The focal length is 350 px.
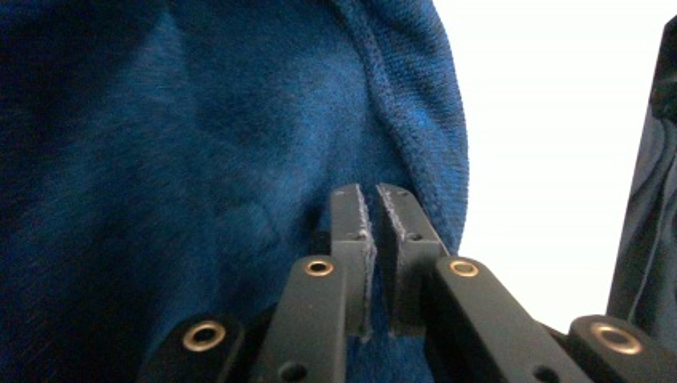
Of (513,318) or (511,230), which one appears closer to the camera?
(513,318)

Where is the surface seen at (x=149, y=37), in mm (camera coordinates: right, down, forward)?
(-54, -44, 98)

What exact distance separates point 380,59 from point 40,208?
10.5 cm

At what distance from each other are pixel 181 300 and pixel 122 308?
0.60 inches

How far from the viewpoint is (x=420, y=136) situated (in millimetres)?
109

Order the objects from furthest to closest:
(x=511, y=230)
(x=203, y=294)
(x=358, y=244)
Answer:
(x=511, y=230) > (x=203, y=294) > (x=358, y=244)

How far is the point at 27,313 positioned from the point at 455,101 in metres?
0.13

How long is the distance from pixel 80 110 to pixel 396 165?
0.09 m

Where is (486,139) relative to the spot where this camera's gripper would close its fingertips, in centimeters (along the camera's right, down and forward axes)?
(5.0, -2.7, 2.7)

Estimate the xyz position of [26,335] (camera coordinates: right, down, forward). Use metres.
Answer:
(-0.079, 0.037, 0.087)

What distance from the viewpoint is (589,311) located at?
0.14m

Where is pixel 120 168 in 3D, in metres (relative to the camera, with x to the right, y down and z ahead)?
(-0.060, -0.006, 0.095)

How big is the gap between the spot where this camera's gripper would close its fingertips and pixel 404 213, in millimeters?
25

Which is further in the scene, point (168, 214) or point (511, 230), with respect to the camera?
point (511, 230)

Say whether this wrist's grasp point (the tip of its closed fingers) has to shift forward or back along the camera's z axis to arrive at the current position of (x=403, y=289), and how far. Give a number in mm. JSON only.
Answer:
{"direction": "back", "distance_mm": 33}

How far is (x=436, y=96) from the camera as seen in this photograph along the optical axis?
0.365 feet

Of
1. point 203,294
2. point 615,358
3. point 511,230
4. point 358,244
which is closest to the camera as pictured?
point 615,358

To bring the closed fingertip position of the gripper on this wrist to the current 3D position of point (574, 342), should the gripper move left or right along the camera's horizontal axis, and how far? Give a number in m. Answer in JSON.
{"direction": "right", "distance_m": 0.029}

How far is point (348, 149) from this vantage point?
117mm

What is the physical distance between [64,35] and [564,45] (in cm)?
18.3

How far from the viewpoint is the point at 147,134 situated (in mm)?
97

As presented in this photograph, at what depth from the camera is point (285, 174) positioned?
10.5 cm

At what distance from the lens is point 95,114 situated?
94 millimetres

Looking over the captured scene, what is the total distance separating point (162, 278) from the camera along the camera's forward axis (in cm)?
9.7

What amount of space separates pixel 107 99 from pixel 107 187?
2.4 centimetres

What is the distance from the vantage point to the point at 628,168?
149 millimetres
